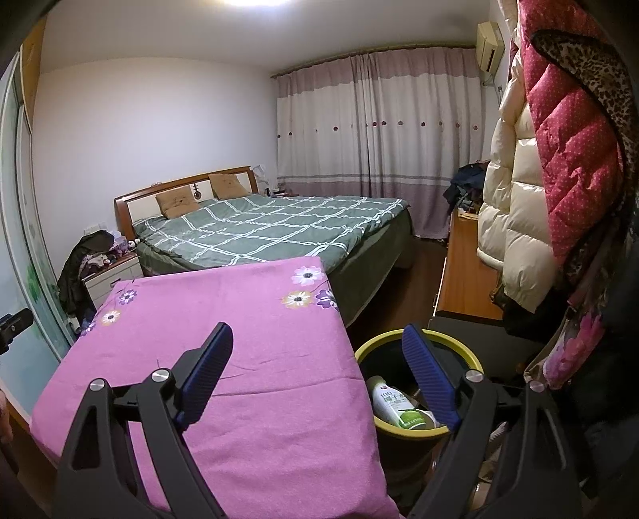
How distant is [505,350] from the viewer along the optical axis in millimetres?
563

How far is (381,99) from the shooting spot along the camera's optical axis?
2502 millimetres

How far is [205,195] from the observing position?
256.4cm

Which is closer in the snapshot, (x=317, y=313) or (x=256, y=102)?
(x=317, y=313)

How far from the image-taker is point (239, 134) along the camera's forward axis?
2.889 meters

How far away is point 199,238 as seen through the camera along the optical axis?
1.638 metres

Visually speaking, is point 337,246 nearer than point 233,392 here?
No

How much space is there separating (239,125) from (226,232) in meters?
2.015

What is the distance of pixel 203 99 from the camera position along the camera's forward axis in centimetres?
228.6

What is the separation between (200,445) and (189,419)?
225 mm

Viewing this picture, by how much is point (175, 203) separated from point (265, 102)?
7.071ft

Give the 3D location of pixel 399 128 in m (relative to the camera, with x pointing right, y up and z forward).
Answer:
(1.005, 1.621, 2.549)

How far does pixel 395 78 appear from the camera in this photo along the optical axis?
228.2 cm

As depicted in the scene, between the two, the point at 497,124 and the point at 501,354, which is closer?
the point at 497,124

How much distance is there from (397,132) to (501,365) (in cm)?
279.7

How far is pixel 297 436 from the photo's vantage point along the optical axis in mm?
219

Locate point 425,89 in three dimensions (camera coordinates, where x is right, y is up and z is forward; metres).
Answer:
(1.282, 2.044, 2.166)

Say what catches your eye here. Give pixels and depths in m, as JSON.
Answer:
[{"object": "bin", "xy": [459, 347], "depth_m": 0.366}]
